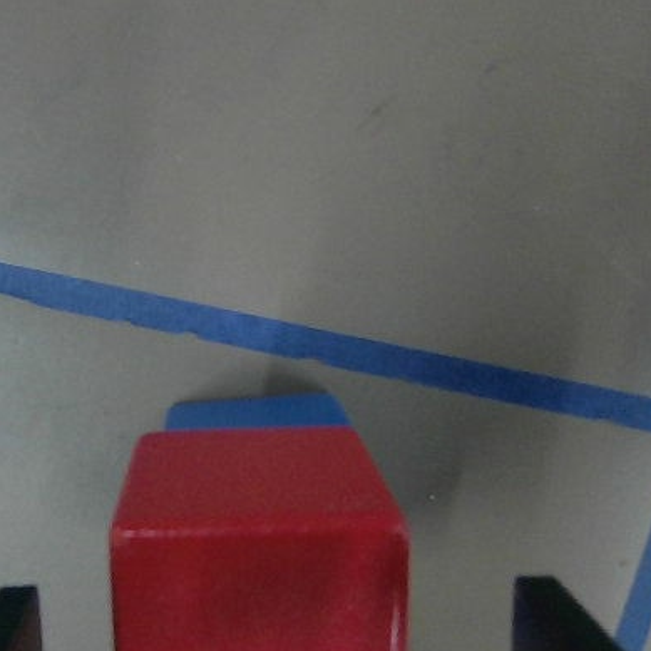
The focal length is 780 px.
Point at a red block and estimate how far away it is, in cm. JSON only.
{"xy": [261, 539], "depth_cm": 12.9}
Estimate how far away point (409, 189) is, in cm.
21.2
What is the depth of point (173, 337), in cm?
21.9
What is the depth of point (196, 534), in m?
0.129
